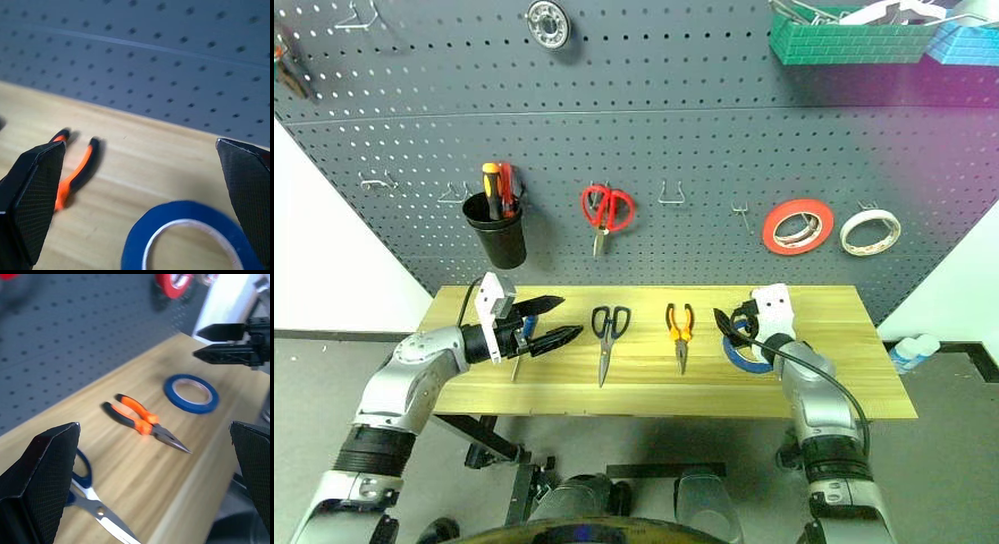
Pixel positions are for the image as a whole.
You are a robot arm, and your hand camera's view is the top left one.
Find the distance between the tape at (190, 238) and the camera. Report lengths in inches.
Around 7 inches.
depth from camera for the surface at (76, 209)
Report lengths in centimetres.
20 centimetres from the camera.
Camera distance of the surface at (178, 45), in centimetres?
Estimated at 21 centimetres.
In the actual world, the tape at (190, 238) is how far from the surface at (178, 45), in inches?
I'd say 7 inches.
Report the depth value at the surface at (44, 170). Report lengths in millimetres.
The surface at (44, 170) sits about 74 millimetres away.
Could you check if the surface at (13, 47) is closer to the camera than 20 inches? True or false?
True.
